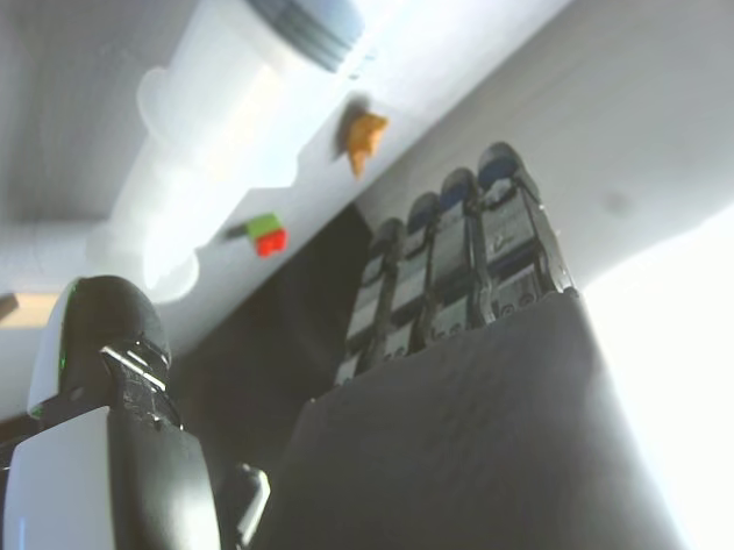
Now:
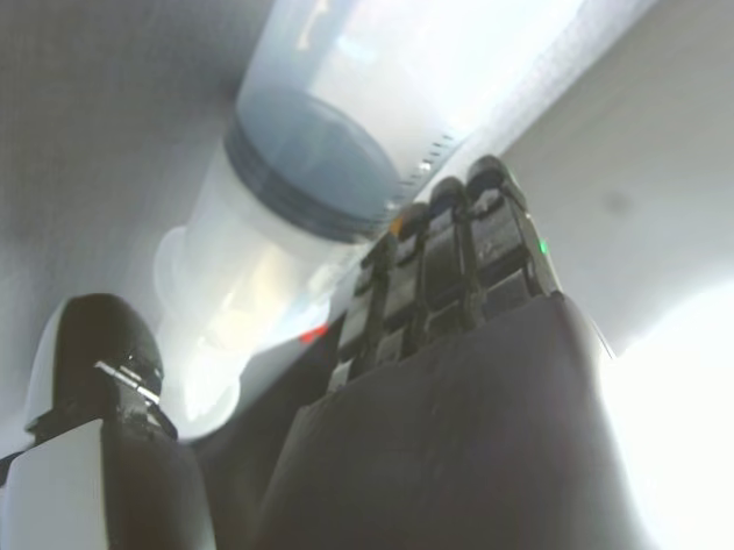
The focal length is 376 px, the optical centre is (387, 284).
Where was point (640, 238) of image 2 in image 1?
[578, 204]
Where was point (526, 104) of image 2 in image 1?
[489, 50]
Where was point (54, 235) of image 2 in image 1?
[55, 40]
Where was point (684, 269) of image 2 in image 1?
[613, 235]
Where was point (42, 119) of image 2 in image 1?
out of view
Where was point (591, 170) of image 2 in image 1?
[543, 136]
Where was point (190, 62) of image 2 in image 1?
out of view
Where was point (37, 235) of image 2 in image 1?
[41, 34]
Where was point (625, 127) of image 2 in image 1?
[575, 98]
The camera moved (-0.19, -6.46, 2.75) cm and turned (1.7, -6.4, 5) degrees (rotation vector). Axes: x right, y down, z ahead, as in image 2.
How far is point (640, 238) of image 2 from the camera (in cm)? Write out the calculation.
Match in image 1: (578, 204)
Lens distortion: small
Corrected for the turn = (578, 204) rotated by (-1.7, 6.4, -5) degrees = (625, 192)
Parallax in y = 192 - 238 = -46 px
Pixels from centre = 192 - 284 = -92 px
Depth = (focal length · move down - pixels from centre · move ahead) / parallax = (376 · (-6.46) - (-92) · 2.75) / (-46) = (-2428.96 - (-253)) / (-46) = -2175.96 / (-46) = 47.3 cm
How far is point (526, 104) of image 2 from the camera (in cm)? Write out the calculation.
Match in image 1: (489, 50)
Lens distortion: small
Corrected for the turn = (489, 50) rotated by (-1.7, 6.4, -5) degrees = (512, 48)
Parallax in y = 48 - 104 = -56 px
Pixels from centre = 48 - 284 = -236 px
Depth = (focal length · move down - pixels from centre · move ahead) / parallax = (376 · (-6.46) - (-236) · 2.75) / (-56) = (-2428.96 - (-649)) / (-56) = -1779.96 / (-56) = 31.8 cm
